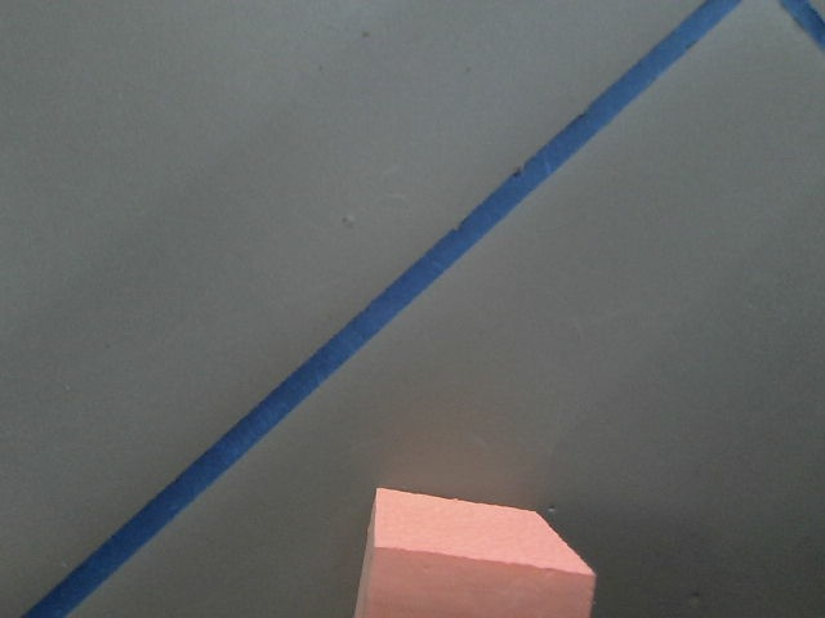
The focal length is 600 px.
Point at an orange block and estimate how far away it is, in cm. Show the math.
Pixel: (454, 559)
Edges: (367, 552), (593, 586)
Span in the image = sqrt((593 - 367)^2 + (586 - 552)^2) = 229 px
True span ≈ 6.1 cm
Distance = focal length * true span / span in the image = 600 * 6.1 / 229 = 16.0 cm
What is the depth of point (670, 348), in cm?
22.7
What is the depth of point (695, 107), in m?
0.233
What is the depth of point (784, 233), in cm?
23.4
